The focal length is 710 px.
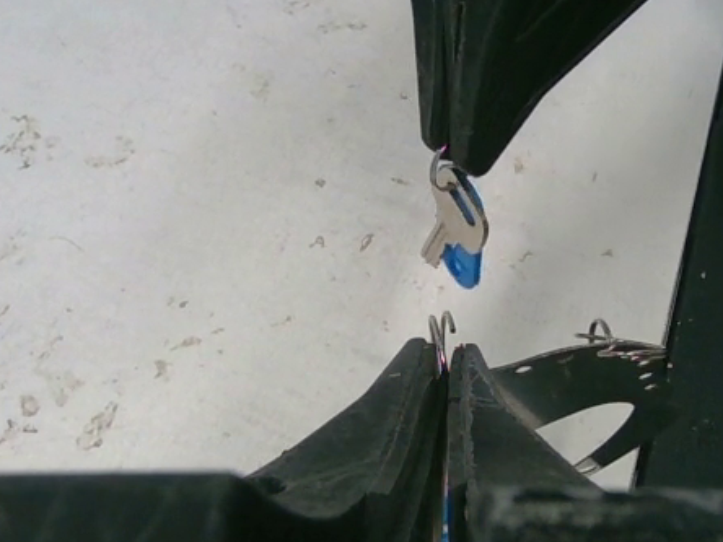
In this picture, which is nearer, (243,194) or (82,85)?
(243,194)

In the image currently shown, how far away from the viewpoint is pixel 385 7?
45.3 centimetres

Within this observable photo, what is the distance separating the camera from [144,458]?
0.314 metres

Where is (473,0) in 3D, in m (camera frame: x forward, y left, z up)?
(0.151, -0.024, 0.059)

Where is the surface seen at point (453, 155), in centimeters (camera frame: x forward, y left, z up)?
(18.1, -2.4, 3.0)

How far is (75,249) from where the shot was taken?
0.368 meters

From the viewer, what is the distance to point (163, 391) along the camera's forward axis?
1.077 feet

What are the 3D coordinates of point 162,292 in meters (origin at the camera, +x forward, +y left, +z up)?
(0.354, 0.093, -0.010)

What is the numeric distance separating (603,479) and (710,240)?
0.148 m

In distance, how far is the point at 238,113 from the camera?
1.347 feet

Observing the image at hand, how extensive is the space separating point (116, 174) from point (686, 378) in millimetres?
308

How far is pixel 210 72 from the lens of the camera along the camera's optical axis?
0.427 m

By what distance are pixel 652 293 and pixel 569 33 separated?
214mm

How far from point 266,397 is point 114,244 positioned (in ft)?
0.373

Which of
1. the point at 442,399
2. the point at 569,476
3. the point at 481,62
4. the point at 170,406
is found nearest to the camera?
the point at 569,476

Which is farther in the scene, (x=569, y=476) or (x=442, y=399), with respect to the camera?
(x=442, y=399)

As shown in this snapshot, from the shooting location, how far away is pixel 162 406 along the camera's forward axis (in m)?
0.325

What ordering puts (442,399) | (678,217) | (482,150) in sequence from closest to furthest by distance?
(442,399) → (482,150) → (678,217)

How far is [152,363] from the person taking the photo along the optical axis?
13.20 inches

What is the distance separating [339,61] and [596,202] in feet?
0.575

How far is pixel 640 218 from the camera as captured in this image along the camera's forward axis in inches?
14.37

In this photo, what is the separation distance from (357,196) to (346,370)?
9.9 centimetres

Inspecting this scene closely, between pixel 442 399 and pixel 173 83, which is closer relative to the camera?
pixel 442 399
